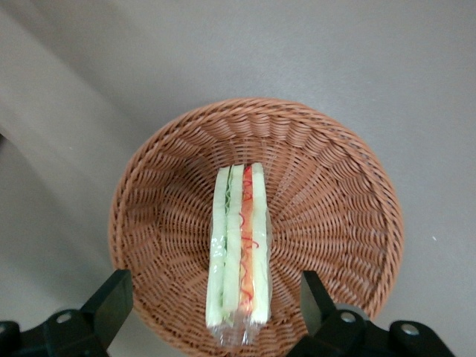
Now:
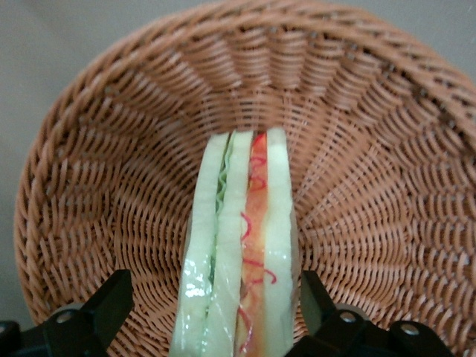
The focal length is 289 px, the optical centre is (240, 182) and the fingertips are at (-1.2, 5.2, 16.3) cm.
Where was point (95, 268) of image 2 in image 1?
[151, 253]
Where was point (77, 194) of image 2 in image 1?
[141, 208]
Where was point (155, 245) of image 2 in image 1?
[187, 237]
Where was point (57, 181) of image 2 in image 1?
[132, 201]
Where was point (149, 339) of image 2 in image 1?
[186, 299]
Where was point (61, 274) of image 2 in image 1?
[133, 257]
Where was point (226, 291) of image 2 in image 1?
[234, 253]
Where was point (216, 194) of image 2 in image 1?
[224, 203]
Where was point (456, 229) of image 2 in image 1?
[372, 215]
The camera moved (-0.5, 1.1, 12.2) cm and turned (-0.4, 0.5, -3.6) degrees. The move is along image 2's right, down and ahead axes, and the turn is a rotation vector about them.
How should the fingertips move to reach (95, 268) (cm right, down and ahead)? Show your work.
Same point in image 1: (151, 253)
Lens distortion: small
Without the rotation = (151, 253) rotated by (0.4, -0.5, 3.6) degrees = (144, 245)
Parallax in x = 144 - 95 = 49 px
Pixels from centre = 144 - 240 = -96 px
Depth = (focal length * move right - pixels from centre * move ahead) / parallax = (289 * (-0.5) - (-96) * 12.2) / 49 = (-144.5 - (-1171.2)) / 49 = 1026.7 / 49 = 21.0 cm
Right of the camera = (x - centre x) * depth / focal length = (95 - 240) * 21.0 / 289 = -10.5 cm
Down from the camera = (y - centre y) * depth / focal length = (268 - 182) * 21.0 / 289 = 6.2 cm
From the fingertips = (right, down, depth) - fingertips = (-10.5, 6.2, 21.0) - (-1.2, 5.2, 16.3) = (-9.3, 1.0, 4.7) cm
Between the fingers? no
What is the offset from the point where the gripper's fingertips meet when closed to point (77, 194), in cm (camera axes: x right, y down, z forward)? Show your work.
Same point in image 1: (141, 208)
Lens distortion: small
Without the rotation = (141, 208) rotated by (0.4, -0.5, 3.6) degrees = (137, 200)
Parallax in x = 137 - 77 = 60 px
Pixels from centre = 137 - 240 = -103 px
Depth = (focal length * move right - pixels from centre * move ahead) / parallax = (289 * (-0.5) - (-103) * 12.2) / 60 = (-144.5 - (-1256.6)) / 60 = 1112.1 / 60 = 18.5 cm
Right of the camera = (x - centre x) * depth / focal length = (77 - 240) * 18.5 / 289 = -10.4 cm
Down from the camera = (y - centre y) * depth / focal length = (194 - 182) * 18.5 / 289 = 0.8 cm
From the fingertips = (right, down, depth) - fingertips = (-10.4, 0.8, 18.5) - (-1.2, 5.2, 16.3) = (-9.2, -4.4, 2.2) cm
Between the fingers? no
